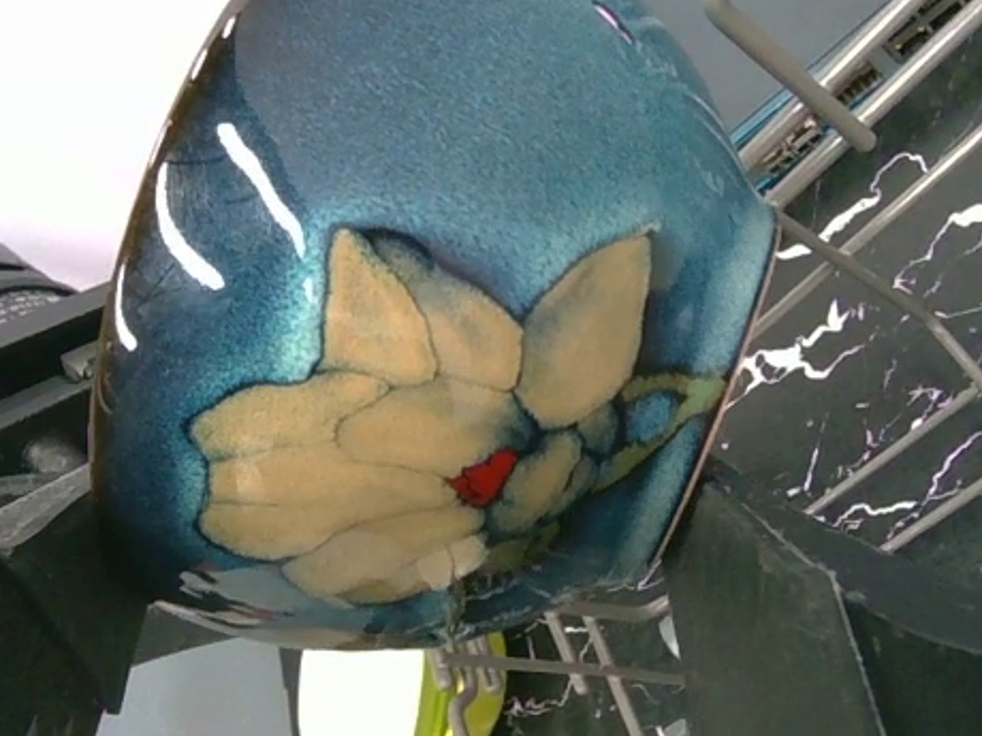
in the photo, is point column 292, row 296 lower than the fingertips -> No.
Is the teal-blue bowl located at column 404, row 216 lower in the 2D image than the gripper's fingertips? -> No.
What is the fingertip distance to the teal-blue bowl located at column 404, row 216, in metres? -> Around 0.066 m, I'd say.
